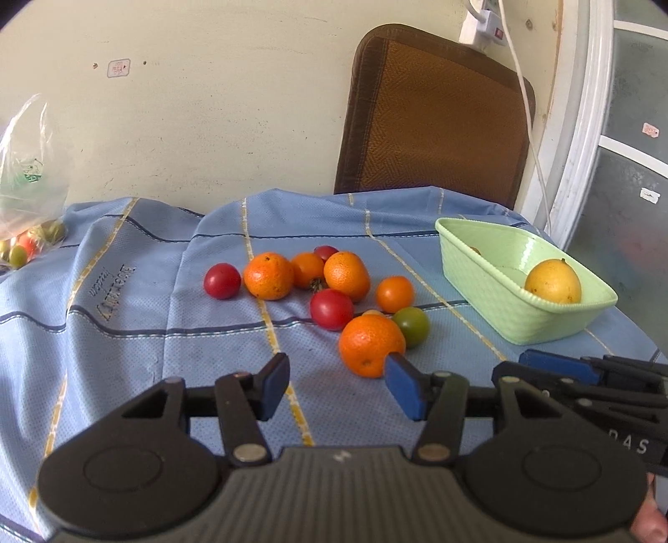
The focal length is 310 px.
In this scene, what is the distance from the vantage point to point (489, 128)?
1.409 feet

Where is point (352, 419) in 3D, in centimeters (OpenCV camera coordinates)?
(0.6, 6.9, 15.2)

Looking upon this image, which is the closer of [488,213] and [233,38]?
[233,38]

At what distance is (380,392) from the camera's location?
0.170 meters

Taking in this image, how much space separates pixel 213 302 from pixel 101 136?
311 mm

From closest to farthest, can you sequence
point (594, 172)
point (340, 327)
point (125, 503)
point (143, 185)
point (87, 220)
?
point (125, 503) → point (340, 327) → point (87, 220) → point (143, 185) → point (594, 172)

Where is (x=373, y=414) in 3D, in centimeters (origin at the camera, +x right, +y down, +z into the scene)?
(1.7, 6.8, 15.7)

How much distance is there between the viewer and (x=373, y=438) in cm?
14.3

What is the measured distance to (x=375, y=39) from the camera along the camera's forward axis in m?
0.302

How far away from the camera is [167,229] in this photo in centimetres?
31.5

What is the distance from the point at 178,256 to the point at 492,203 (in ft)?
1.655

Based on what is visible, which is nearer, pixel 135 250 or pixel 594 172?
pixel 135 250

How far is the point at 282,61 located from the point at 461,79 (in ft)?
0.844

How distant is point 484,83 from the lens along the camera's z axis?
1.226ft

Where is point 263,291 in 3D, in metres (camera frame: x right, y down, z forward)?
(-0.056, 0.003, 0.219)

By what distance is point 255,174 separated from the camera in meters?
0.393

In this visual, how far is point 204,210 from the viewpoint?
39.6cm

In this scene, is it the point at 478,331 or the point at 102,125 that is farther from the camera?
the point at 102,125

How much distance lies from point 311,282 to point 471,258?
13.3 cm

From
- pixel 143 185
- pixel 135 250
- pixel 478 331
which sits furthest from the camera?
pixel 143 185

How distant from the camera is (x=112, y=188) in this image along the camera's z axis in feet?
1.066

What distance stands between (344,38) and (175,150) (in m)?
0.267

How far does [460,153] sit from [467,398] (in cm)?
46.2
